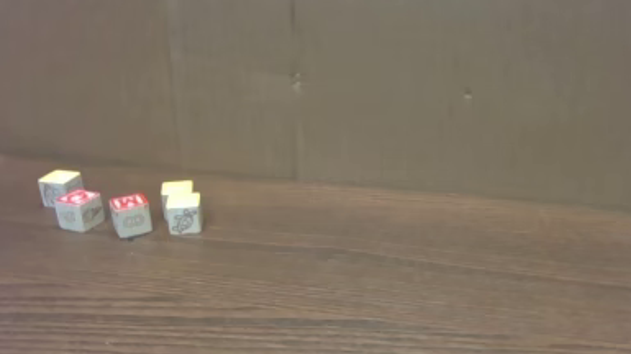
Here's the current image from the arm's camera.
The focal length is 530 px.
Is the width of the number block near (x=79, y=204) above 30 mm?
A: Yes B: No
A
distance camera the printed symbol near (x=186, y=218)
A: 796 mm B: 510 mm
B
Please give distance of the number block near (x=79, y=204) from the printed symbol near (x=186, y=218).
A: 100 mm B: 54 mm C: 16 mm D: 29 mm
A
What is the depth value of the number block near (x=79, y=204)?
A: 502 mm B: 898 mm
A
